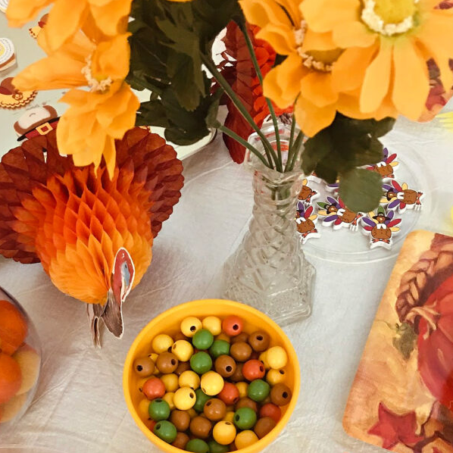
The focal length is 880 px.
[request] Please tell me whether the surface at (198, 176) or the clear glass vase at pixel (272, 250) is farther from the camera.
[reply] the surface at (198, 176)
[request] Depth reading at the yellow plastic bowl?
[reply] 544 millimetres
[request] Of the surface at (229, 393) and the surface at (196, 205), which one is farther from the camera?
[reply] the surface at (196, 205)
